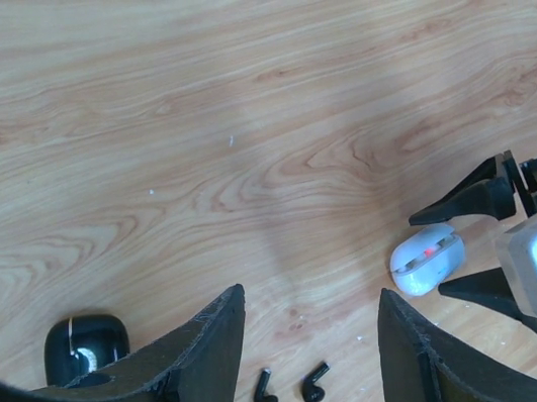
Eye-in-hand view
The gap between the jaw tips and the black earbud at pixel (311, 391) is about 185 millimeters.
Measured sideways from the fingers, the position of the white charging case at pixel (428, 257) is 89 millimeters to the right.
